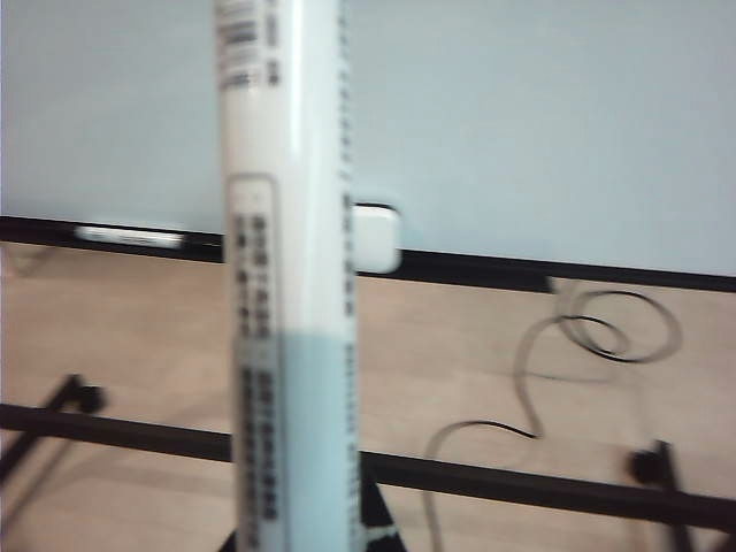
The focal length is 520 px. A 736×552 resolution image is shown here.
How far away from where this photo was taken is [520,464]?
105.0 centimetres

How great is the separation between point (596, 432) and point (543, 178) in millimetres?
860

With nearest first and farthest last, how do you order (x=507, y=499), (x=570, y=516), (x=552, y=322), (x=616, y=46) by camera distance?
1. (x=616, y=46)
2. (x=507, y=499)
3. (x=570, y=516)
4. (x=552, y=322)

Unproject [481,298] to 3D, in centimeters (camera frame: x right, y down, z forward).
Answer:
(29.6, 6.7, 145.3)

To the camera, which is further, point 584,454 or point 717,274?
point 584,454

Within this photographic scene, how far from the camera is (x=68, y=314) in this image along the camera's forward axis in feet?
4.909

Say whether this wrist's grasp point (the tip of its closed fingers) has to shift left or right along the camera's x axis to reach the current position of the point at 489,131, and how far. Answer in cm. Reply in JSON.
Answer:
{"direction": "right", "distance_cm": 9.6}

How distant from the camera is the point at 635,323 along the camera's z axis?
134.7 cm

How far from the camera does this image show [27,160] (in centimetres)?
51.0

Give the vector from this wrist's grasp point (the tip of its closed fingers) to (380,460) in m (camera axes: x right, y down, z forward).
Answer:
(0.016, 0.213, 0.609)

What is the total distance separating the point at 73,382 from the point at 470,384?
0.893 m

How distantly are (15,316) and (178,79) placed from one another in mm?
1414

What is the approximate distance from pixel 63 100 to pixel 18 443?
87.3 centimetres

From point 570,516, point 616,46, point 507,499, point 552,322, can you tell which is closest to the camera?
point 616,46

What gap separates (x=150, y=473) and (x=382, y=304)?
0.694m

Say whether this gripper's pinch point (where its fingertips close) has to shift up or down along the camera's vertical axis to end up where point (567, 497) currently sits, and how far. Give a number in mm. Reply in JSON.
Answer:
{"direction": "down", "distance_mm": 243}

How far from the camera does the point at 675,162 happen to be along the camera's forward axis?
38.5cm

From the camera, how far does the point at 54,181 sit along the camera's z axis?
51.9 cm

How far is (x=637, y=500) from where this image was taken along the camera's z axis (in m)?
0.645

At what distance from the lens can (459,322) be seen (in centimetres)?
138.2

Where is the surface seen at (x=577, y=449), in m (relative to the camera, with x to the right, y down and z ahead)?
(0.413, 0.356, 1.069)

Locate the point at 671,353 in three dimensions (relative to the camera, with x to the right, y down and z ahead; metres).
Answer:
(0.709, 0.190, 1.257)

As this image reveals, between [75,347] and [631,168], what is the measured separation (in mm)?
1426

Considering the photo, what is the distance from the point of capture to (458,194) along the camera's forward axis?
0.437 metres

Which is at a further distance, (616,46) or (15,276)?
(15,276)

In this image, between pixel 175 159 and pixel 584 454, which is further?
pixel 584 454

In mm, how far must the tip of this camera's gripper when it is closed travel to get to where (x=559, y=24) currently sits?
346
